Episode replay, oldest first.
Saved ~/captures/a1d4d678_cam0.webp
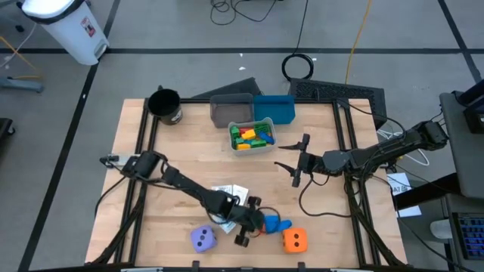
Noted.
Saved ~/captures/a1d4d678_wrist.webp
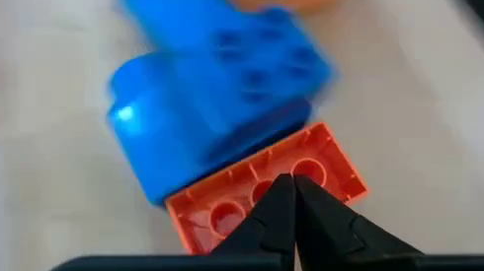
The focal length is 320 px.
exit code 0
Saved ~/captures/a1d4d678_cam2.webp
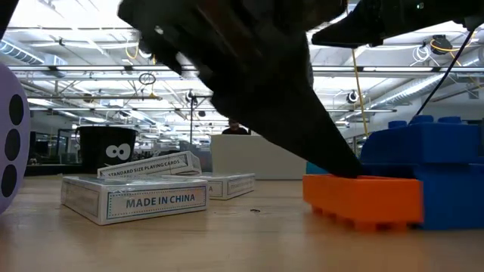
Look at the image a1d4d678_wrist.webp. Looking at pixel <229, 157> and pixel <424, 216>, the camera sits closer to pixel <229, 157>.
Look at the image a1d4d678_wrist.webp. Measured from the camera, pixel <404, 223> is 12.9 cm away.
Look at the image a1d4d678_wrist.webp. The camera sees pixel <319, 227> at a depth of 7.1 cm.
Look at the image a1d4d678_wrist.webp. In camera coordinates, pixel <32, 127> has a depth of 13.8 cm.
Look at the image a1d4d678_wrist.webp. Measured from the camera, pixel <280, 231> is 6.7 cm away.
